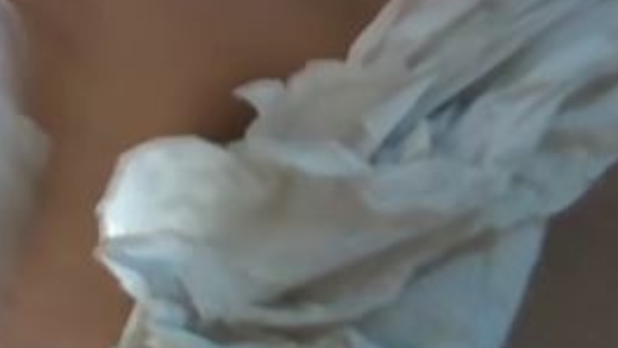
1. At what distance from the camera does point <12, 257> appear, in inches? Leave out the unit.
12.8
2. depth from camera for point <203, 24>
Measure in inches. Leave out the unit.
14.7
3. what depth is point <41, 43> at
Measure in inches. Leave out the unit.
14.0
4. How far is it from point <548, 245> over to point <41, 43>, in inches? Leave out the unit.
10.0
5. Range to point <548, 245>, in inches? Leave out the unit.
14.4
6. Along the viewing direction, how far away is point <163, 109>, in inches? Leave out the unit.
14.0
7. Where along the depth axis is point <41, 1>, counting from the camera, in inches? Leave out the unit.
14.3
